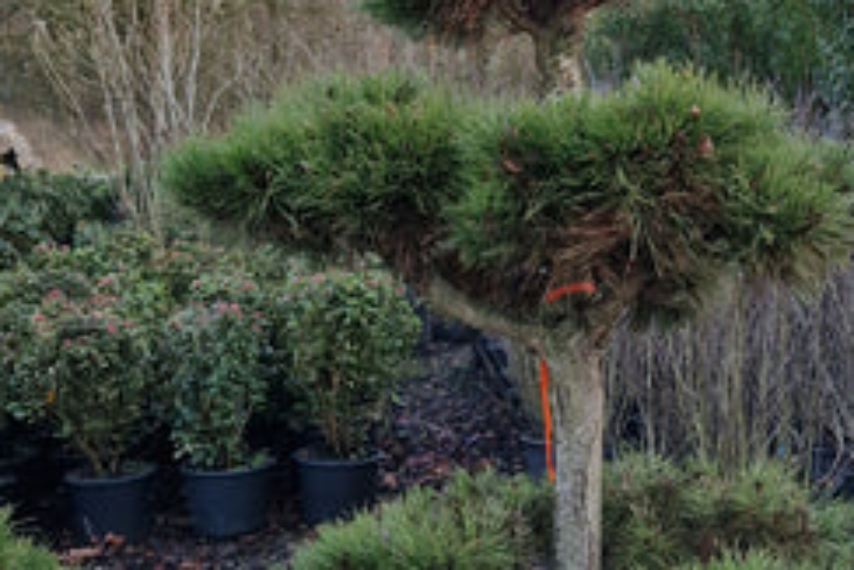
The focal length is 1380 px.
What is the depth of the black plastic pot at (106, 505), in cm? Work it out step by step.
Edge pixels: (68, 497), (157, 497)
Real span: about 28.6 cm
Span in pixels = 157 - 68 = 89 px
Depth = focal length * real span / span in pixels = 1380 * 28.6 / 89 = 443.5 cm
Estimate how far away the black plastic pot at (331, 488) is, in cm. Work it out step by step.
Edge pixels: (295, 485), (378, 485)
Real span: about 27.7 cm
Span in pixels = 378 - 295 = 83 px
Depth = focal length * real span / span in pixels = 1380 * 27.7 / 83 = 460.6 cm
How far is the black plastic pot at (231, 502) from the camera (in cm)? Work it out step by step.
Edge pixels: (181, 492), (272, 492)
Real span: about 29.3 cm
Span in pixels = 272 - 181 = 91 px
Depth = focal length * real span / span in pixels = 1380 * 29.3 / 91 = 444.3 cm
